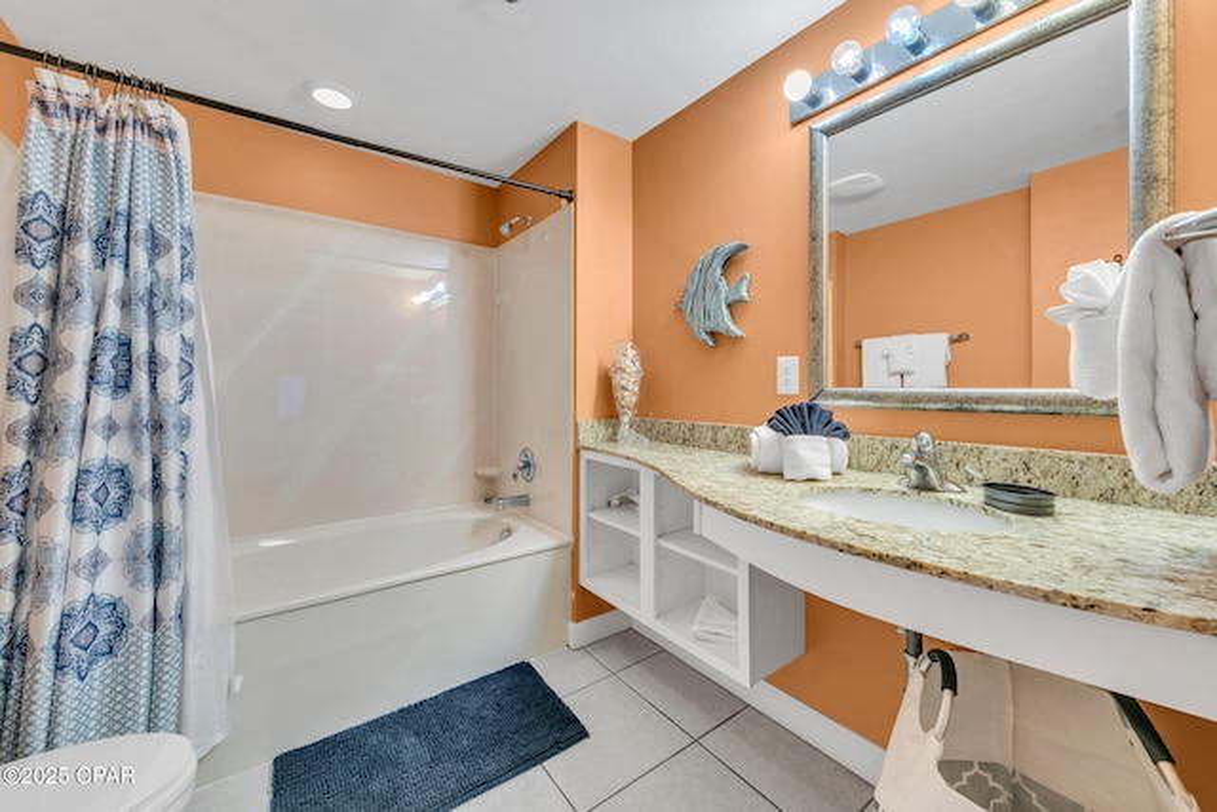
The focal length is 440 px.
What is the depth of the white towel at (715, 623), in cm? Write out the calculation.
Endpoints: (711, 596), (711, 643)
True size ≈ 15.6 cm
Size in the image = 643 − 596 = 47 px
Depth = focal length × true size / size in the image = 440 × 15.6 / 47 = 146.0 cm
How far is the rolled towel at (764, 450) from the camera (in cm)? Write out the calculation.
Endpoints: (765, 425), (765, 474)
True size ≈ 14.5 cm
Size in the image = 474 − 425 = 49 px
Depth = focal length × true size / size in the image = 440 × 14.5 / 49 = 130.2 cm
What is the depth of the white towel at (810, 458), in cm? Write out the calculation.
Endpoints: (782, 458), (831, 458)
True size ≈ 13.6 cm
Size in the image = 831 − 782 = 49 px
Depth = focal length × true size / size in the image = 440 × 13.6 / 49 = 122.1 cm
